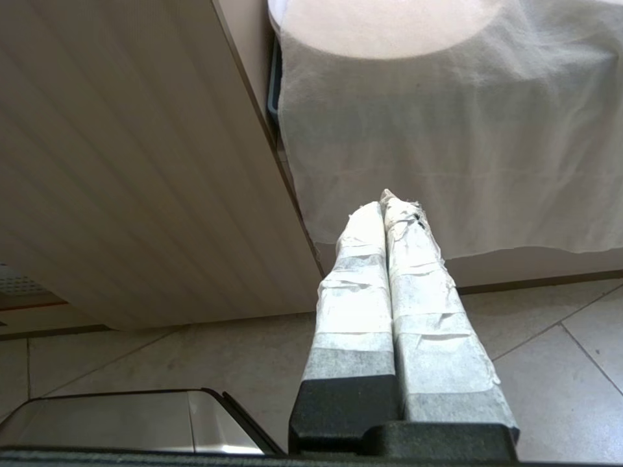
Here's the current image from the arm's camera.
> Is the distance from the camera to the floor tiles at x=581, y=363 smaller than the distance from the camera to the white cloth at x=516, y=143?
No
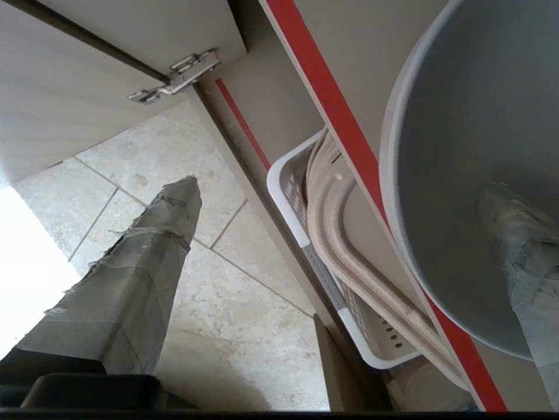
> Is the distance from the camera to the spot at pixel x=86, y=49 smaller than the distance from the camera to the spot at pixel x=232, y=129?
Yes
